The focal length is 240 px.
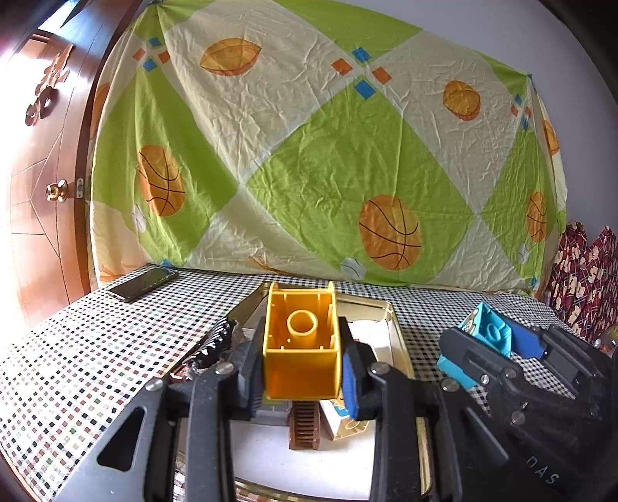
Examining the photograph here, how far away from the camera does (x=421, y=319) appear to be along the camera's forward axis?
39.0cm

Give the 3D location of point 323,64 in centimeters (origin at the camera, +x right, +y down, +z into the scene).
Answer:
(4.5, -42.5, 36.9)

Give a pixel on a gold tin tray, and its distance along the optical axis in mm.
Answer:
[398, 340], 247 mm

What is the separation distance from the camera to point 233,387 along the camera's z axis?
74 mm

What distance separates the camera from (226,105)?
0.390m

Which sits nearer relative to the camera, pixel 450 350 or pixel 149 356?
pixel 450 350

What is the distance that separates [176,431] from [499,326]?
0.175 meters

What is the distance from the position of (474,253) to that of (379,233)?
28.3 centimetres

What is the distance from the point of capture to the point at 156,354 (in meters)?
0.229

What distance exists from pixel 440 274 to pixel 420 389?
52.7 centimetres

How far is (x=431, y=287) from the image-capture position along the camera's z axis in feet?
1.723

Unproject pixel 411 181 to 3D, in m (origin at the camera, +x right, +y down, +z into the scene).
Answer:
(0.231, -0.175, 0.442)

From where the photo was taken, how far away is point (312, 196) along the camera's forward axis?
1.491 feet

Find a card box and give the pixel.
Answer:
(349,423)

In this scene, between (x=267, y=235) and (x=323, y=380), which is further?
(x=267, y=235)

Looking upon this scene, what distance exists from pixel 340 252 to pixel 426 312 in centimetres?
22.1

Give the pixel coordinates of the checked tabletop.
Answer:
(85, 370)

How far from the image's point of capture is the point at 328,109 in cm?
40.0

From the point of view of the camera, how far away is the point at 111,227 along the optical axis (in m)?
0.459
